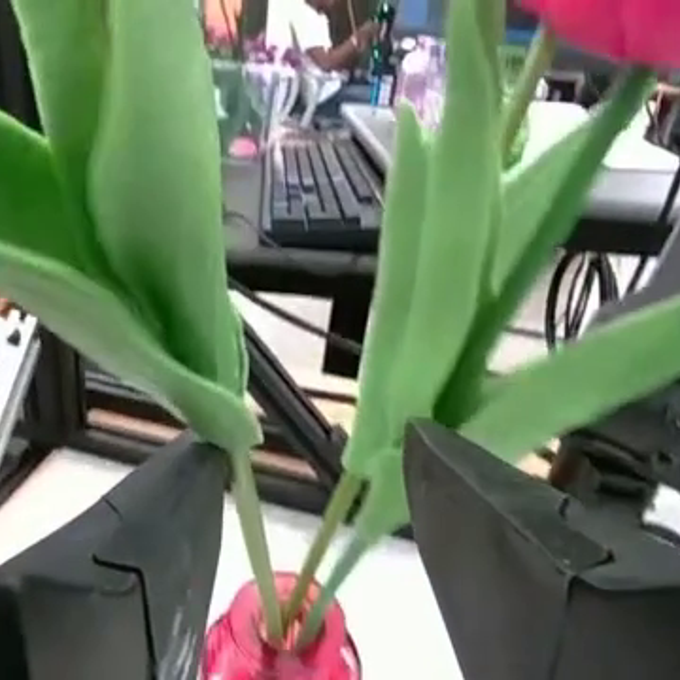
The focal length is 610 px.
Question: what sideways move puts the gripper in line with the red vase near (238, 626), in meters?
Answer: Left by 0.016 meters.

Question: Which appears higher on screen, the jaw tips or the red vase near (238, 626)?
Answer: The jaw tips.

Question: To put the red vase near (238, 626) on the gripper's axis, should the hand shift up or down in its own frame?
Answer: Down.

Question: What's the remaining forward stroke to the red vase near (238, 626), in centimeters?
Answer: 4.7 centimeters.

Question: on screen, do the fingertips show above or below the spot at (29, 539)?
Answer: Above.

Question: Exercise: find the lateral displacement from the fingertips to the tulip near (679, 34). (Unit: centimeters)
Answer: Right by 5.0 centimeters.

